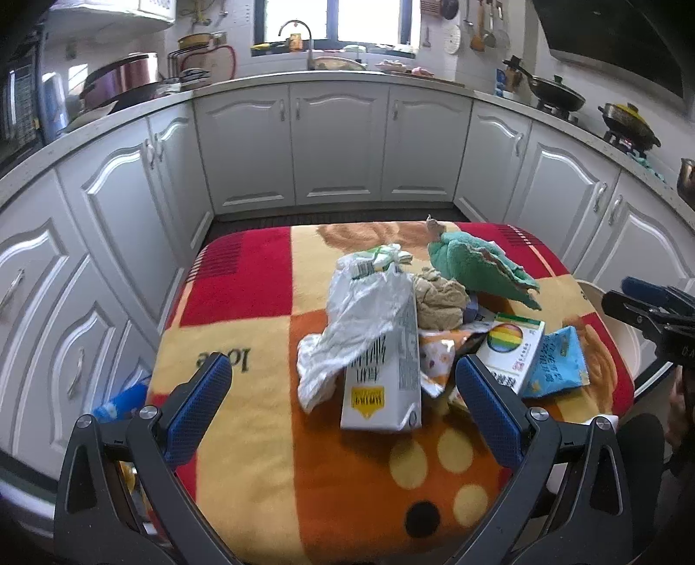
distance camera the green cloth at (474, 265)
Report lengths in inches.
Around 8.9 inches.

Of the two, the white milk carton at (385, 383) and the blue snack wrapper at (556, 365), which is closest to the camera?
The white milk carton, by the look of it.

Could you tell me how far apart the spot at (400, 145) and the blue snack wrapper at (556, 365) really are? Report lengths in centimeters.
Around 128.5 centimeters, point to point.

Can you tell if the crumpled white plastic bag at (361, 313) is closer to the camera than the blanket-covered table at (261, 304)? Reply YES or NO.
YES

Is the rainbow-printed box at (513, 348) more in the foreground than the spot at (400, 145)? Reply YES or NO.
YES

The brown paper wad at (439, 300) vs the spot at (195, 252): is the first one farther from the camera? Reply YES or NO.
NO

